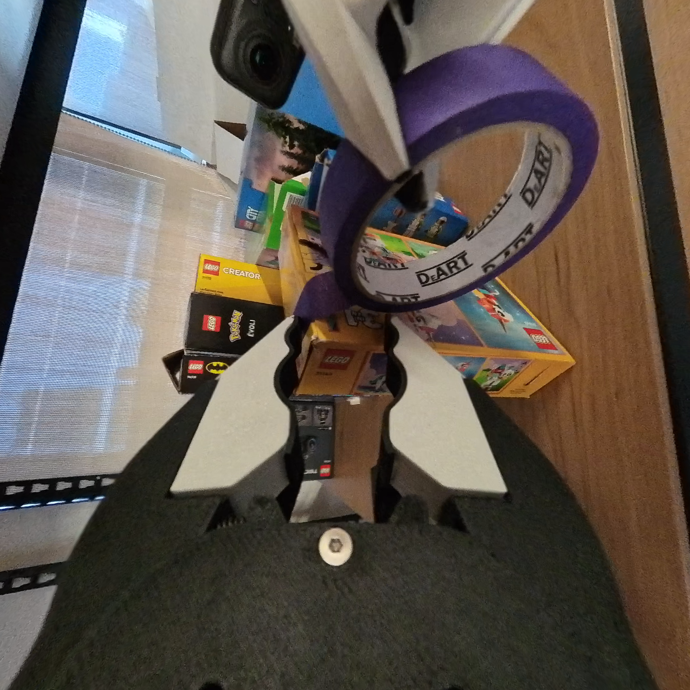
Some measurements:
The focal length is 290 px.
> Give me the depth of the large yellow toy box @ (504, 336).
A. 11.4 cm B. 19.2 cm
B.
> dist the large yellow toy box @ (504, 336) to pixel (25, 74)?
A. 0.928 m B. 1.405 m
A.
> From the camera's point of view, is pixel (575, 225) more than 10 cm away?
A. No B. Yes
B.
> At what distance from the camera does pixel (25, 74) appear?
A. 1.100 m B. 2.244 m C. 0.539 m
C.
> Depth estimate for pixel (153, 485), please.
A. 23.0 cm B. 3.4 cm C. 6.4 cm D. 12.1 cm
C.
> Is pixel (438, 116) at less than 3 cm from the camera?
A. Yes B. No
B.
